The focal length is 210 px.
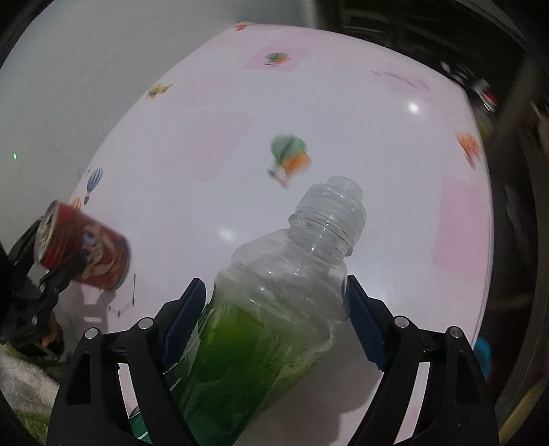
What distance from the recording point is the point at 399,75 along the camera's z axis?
0.22 meters

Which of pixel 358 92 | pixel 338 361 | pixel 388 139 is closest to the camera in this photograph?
pixel 338 361

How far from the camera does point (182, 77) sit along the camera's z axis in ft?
1.06

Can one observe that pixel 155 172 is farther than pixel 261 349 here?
Yes

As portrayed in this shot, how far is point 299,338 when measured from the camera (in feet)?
0.31

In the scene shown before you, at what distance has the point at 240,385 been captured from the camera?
3.31 inches

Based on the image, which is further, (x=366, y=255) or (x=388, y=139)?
(x=388, y=139)

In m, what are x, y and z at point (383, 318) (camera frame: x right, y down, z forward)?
(0.049, 0.041, 0.078)

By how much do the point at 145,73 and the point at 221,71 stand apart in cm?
19.7

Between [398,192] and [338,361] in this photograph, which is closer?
[338,361]

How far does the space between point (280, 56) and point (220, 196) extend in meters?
0.29

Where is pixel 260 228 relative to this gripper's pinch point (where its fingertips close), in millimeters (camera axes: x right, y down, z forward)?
(-11, -35, 52)

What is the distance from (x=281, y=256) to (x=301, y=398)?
0.403 feet

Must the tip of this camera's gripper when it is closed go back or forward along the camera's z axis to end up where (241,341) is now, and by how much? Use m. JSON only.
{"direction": "back", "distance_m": 0.035}

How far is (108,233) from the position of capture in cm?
19.0

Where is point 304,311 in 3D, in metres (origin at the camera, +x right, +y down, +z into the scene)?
(0.016, 0.043, 0.099)

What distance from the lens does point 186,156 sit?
23.2cm

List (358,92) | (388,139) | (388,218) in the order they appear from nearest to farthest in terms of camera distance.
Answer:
(388,218) < (388,139) < (358,92)

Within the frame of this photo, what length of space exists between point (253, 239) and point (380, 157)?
147 mm

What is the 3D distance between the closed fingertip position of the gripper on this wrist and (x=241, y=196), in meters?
0.10

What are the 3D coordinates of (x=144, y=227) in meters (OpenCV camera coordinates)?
(-0.144, 0.001, 0.209)

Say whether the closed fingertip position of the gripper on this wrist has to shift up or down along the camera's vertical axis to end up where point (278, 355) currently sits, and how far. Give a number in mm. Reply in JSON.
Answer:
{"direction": "down", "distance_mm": 28}

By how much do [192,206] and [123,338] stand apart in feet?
0.51

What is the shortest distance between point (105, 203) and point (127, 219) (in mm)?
74

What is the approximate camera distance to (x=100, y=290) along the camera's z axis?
0.19m

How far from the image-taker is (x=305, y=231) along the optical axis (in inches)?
4.84

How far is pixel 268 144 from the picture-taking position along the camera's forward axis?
0.21 meters
